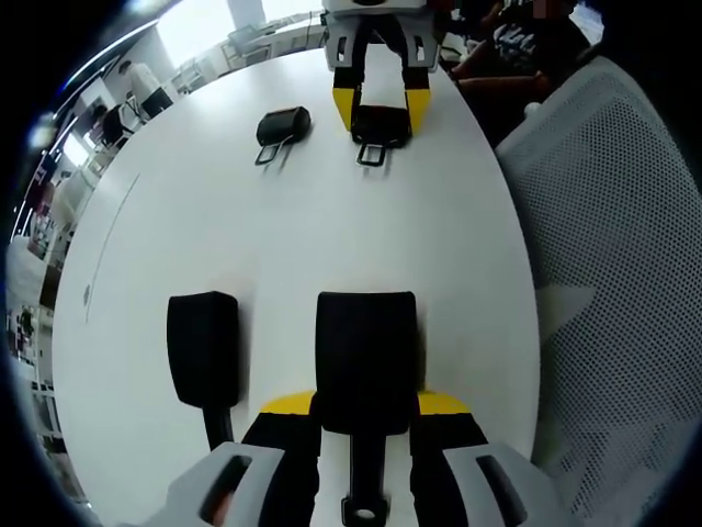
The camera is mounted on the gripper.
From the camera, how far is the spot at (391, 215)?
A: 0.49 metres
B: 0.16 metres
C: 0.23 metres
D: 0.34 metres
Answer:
B
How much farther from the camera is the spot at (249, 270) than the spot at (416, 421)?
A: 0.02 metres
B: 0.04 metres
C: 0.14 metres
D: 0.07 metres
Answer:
D
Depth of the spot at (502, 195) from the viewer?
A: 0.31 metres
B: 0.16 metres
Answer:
B
